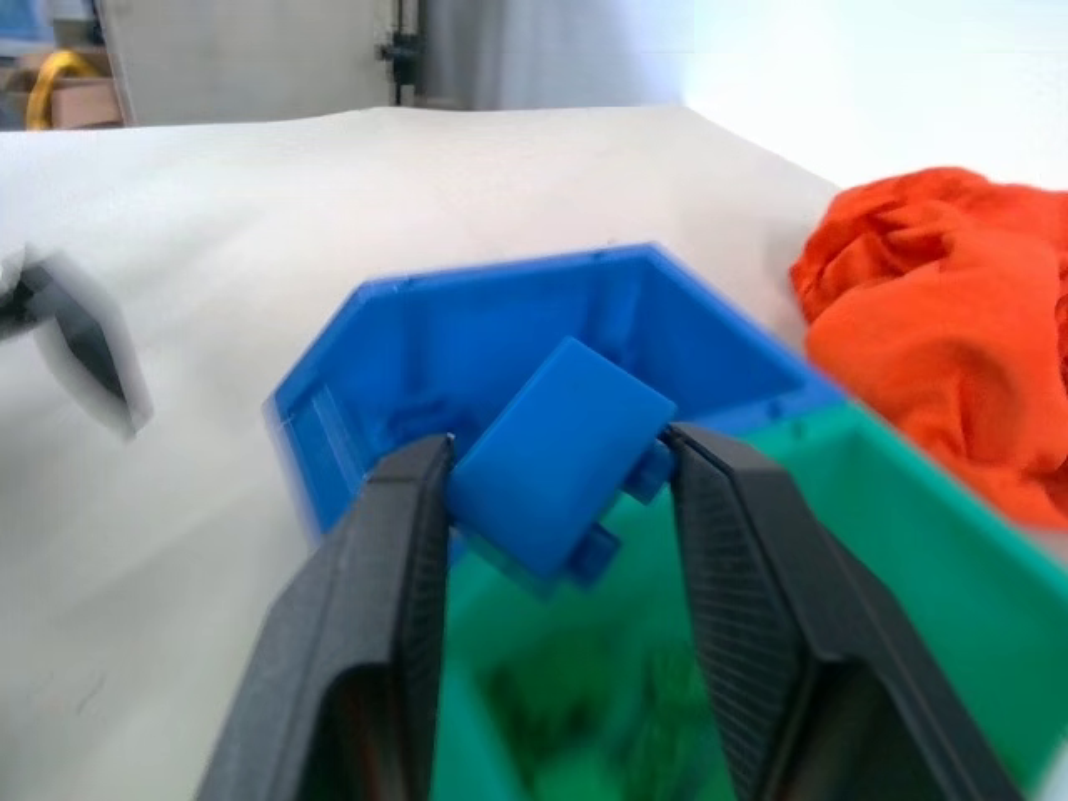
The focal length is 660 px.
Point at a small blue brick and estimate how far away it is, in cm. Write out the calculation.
Location: (563, 454)
Endpoints: (505, 553), (625, 373)
Size in pixels = sqrt((625 - 505)^2 + (553 - 373)^2) = 216 px
Real size: about 3.2 cm
Distance = focal length * real size / size in pixels = 660 * 3.2 / 216 = 9.8 cm
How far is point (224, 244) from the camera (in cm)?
45.6
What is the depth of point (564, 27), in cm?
104.2
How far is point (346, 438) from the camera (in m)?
0.242
